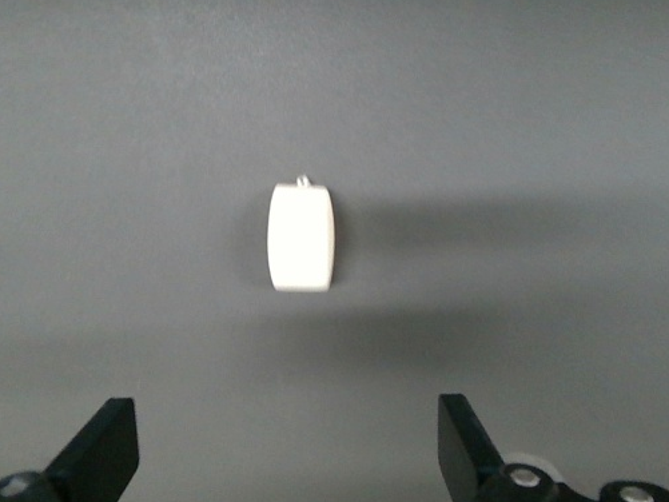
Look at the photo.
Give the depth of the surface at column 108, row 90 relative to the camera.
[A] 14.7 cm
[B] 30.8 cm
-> [B]
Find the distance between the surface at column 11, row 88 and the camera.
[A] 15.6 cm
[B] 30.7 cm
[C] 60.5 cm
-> [B]
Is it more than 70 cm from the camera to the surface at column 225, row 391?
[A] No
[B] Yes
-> [A]
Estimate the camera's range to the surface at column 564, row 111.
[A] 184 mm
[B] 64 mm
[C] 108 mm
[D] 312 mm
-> [D]
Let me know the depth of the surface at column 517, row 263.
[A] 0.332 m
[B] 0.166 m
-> [A]
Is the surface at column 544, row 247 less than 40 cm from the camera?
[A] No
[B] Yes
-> [B]
